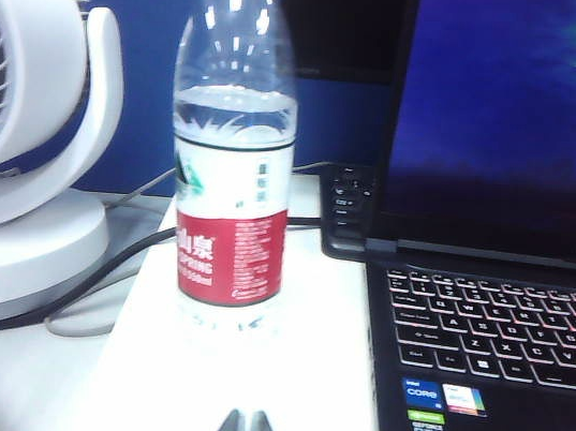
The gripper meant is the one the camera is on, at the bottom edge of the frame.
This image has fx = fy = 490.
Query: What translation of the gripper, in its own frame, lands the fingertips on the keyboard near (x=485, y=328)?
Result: right: 0.127 m; down: 0.130 m; forward: 0.173 m
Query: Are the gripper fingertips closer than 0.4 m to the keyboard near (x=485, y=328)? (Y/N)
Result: Y
